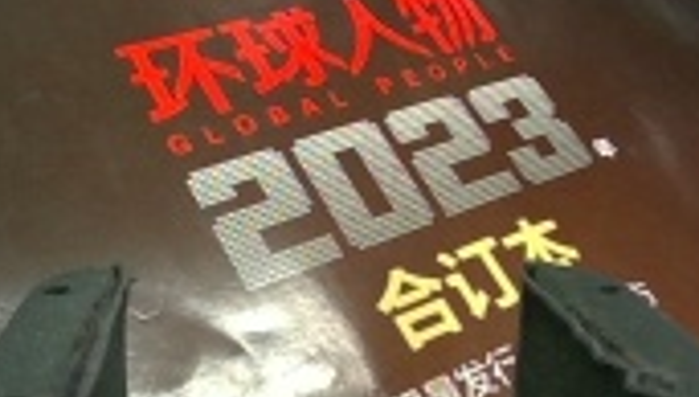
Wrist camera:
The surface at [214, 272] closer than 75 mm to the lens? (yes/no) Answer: no
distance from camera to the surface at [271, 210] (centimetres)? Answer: I'd estimate 14.4 cm.
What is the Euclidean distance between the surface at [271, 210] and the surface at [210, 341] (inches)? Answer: The distance is about 1.0 in.
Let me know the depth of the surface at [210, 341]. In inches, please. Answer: Its depth is about 5.0 in.
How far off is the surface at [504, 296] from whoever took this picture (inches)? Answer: About 5.9 in from the camera.
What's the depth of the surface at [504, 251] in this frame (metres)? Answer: Depth: 0.156 m.
